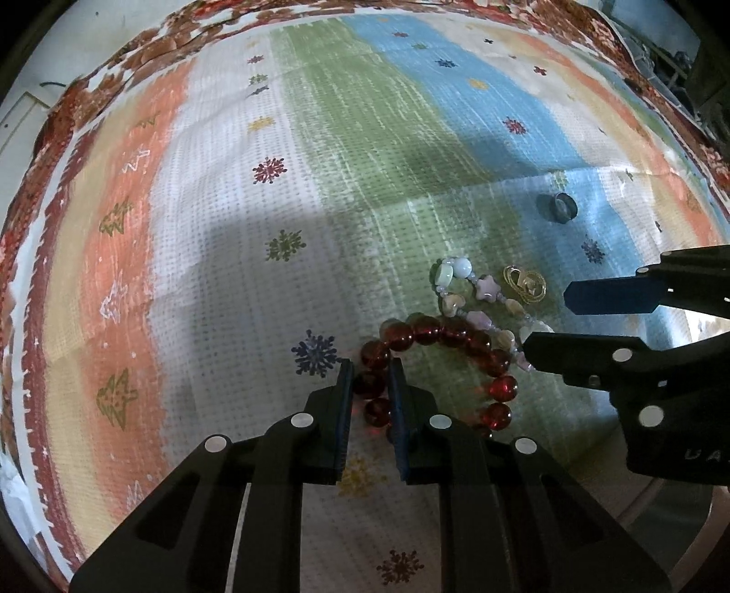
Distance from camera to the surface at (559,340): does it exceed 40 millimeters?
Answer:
Yep.
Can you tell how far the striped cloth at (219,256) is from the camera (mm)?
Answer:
135 millimeters.
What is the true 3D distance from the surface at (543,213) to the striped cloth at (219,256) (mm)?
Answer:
195 millimeters.
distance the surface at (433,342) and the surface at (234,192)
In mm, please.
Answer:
143 millimeters.
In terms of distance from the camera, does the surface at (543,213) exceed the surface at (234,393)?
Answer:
Yep.
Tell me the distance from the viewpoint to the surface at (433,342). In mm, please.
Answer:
124 millimeters.
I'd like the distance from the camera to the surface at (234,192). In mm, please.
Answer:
149 millimeters.
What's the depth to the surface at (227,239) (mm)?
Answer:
139 millimeters.
